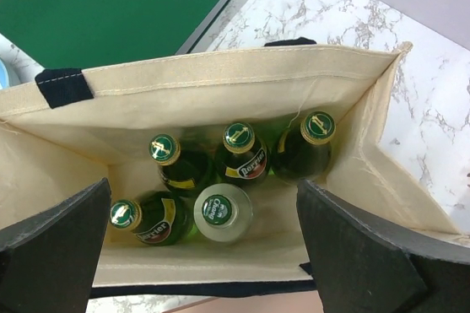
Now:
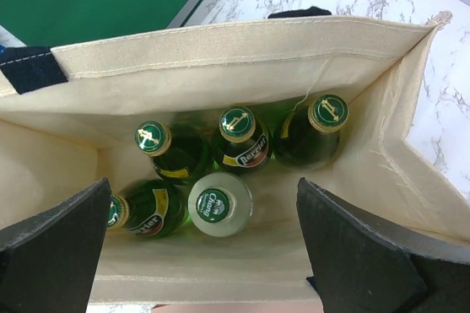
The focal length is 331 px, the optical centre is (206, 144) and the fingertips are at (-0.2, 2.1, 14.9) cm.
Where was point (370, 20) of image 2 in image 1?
[347, 48]
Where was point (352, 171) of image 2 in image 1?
[341, 180]
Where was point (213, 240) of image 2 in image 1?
[217, 248]
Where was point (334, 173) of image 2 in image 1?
[327, 185]
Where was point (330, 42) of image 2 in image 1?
[316, 66]
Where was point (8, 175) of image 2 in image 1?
[33, 181]
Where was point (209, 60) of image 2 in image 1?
[215, 80]
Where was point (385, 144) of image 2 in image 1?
[363, 150]
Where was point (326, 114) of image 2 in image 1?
[315, 128]
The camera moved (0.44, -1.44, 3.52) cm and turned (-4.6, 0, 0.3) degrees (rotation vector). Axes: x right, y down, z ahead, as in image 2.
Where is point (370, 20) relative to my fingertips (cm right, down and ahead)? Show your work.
In image 1: (347, 48)
Lens distortion: small
Without the rotation = (347, 48) rotated by (4.6, 0, -0.3) degrees = (350, 18)
Disparity in x = 350 - 370 = -20 px
Pixels from centre = 350 - 206 = 144 px
Depth = (focal length * move right - pixels from centre * move ahead) / disparity = (331 * 0.44 - 144 * 3.52) / (-20) = (145.64 - 506.88) / (-20) = -361.24 / (-20) = 18.1 cm
Right of the camera = (x - centre x) * depth / focal length = (370 - 206) * 18.1 / 331 = 9.0 cm
Down from the camera = (y - centre y) * depth / focal length = (20 - 144) * 18.1 / 331 = -6.8 cm
From the fingertips = (right, down, depth) - fingertips = (9.0, -6.8, 18.1) - (-0.2, 2.1, 14.9) = (9.2, -8.9, 3.2) cm
If I closed now, would that point be between the fingertips? no
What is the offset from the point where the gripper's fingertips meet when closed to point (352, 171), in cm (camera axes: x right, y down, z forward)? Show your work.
In image 1: (341, 180)
Lens distortion: small
Without the rotation = (341, 180) rotated by (4.6, 0, -0.3) degrees = (340, 153)
Disparity in y = 153 - 171 = -18 px
Pixels from centre = 153 - 144 = 9 px
Depth = (focal length * move down - pixels from centre * move ahead) / disparity = (331 * (-1.44) - 9 * 3.52) / (-18) = (-476.64 - 31.68) / (-18) = -508.32 / (-18) = 28.2 cm
Right of the camera = (x - centre x) * depth / focal length = (352 - 206) * 28.2 / 331 = 12.4 cm
Down from the camera = (y - centre y) * depth / focal length = (171 - 144) * 28.2 / 331 = 2.3 cm
From the fingertips = (right, down, depth) - fingertips = (12.4, 2.3, 28.2) - (-0.2, 2.1, 14.9) = (12.6, 0.2, 13.3) cm
If I closed now, would that point be between the fingertips? no
